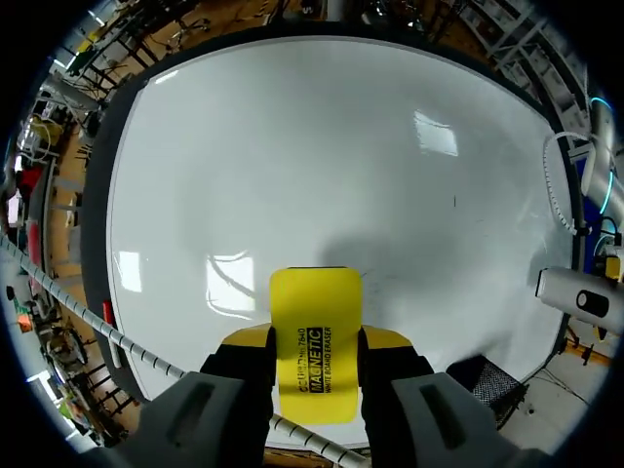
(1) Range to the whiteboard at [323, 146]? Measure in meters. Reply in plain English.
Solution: The depth of the whiteboard at [323, 146] is 0.179 meters.
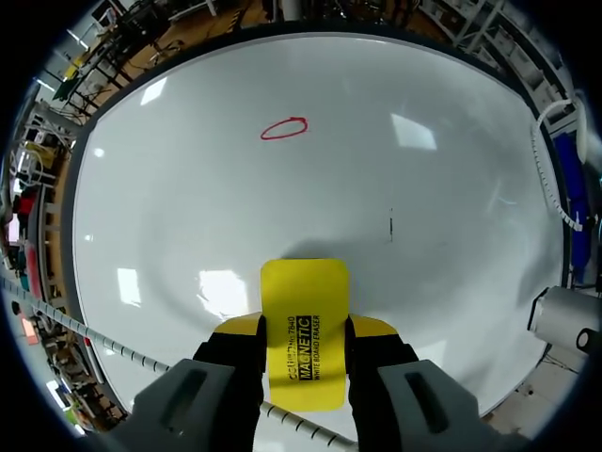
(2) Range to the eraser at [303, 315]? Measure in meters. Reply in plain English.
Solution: The depth of the eraser at [303, 315] is 0.095 meters.
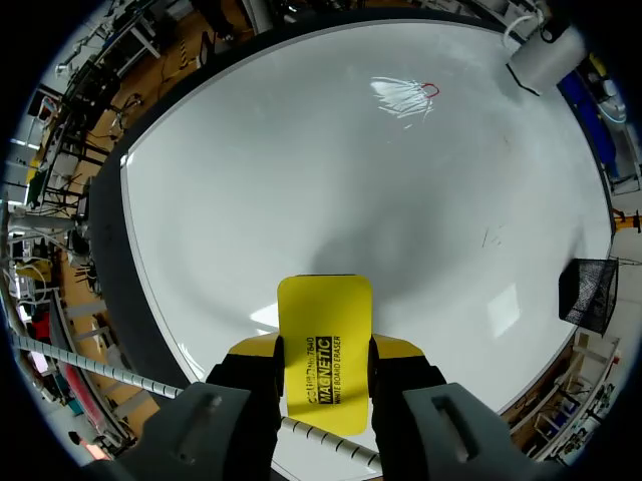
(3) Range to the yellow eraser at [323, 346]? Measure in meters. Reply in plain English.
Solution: The depth of the yellow eraser at [323, 346] is 0.093 meters.
